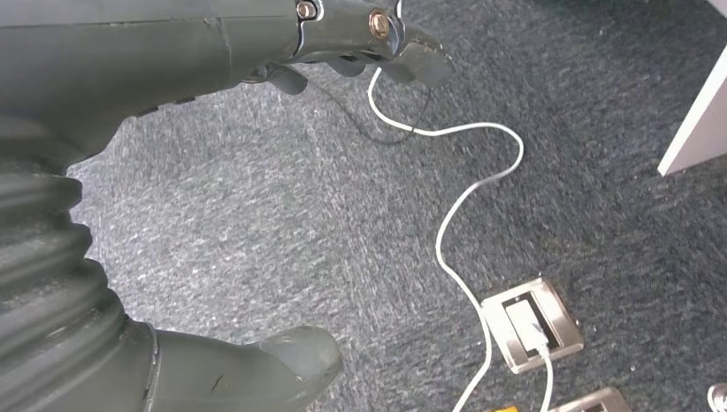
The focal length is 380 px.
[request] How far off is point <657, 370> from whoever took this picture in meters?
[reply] approximately 0.513 meters
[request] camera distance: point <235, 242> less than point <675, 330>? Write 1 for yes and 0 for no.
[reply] 0
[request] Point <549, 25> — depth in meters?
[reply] approximately 0.751 meters
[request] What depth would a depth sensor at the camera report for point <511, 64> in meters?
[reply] approximately 0.734 meters
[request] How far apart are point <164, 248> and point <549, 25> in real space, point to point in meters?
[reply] approximately 0.899 meters
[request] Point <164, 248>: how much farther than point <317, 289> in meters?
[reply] approximately 0.113 meters
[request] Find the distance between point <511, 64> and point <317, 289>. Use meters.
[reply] approximately 0.560 meters
